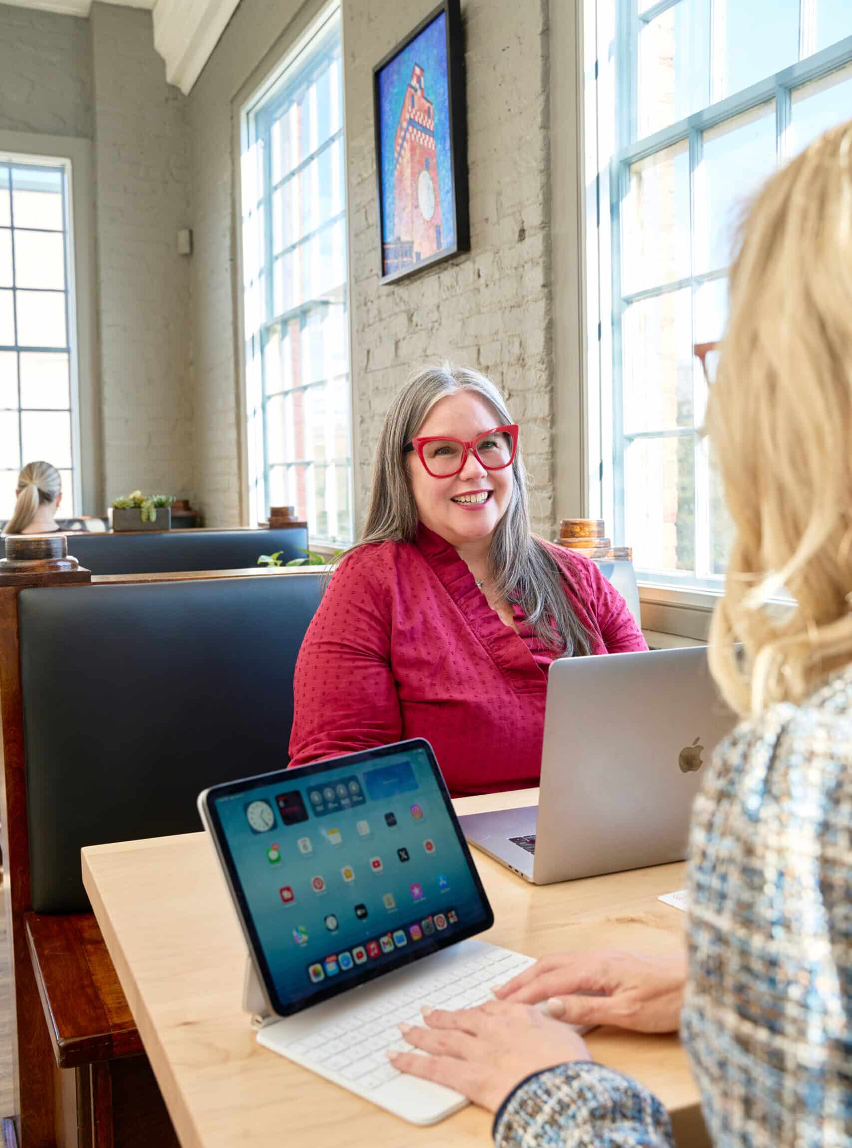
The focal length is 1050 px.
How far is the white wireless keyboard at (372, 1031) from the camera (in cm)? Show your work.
Opposite edges: (268, 1022), (458, 1111)
True span ≈ 15.6 cm
Span in pixels = sqrt((458 - 268)^2 + (1111 - 1022)^2) = 210 px
Distance from the camera = focal length * true span / span in pixels = 1050 * 15.6 / 210 = 78.0 cm
